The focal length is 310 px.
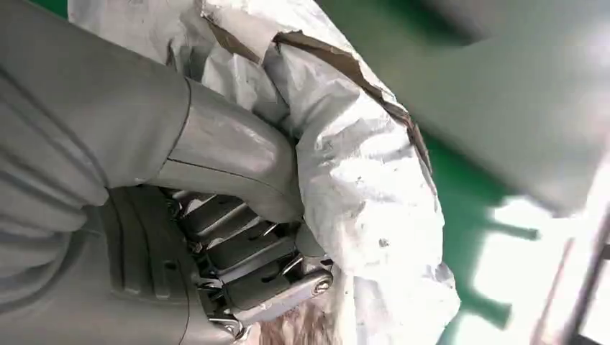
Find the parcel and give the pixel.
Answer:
[359,165]

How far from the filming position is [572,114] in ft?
1.368

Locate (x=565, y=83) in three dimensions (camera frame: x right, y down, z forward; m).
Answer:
(0.331, -0.117, 0.393)

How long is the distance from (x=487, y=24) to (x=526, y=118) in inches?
5.36

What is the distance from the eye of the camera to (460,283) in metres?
0.451

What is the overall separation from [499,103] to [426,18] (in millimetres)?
140

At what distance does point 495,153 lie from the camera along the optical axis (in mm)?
369

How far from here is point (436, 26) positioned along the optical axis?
0.963 feet

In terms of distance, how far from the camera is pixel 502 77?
34.3 centimetres

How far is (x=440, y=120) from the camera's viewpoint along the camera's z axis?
1.070 feet

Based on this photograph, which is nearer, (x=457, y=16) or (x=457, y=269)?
(x=457, y=16)

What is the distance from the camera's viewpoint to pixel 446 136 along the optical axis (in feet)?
1.109

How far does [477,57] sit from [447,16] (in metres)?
0.059

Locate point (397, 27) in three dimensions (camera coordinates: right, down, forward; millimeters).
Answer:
(83, -133, 279)

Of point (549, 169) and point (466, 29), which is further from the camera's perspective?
point (549, 169)

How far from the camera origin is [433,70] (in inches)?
12.03

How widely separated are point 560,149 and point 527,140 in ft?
0.255
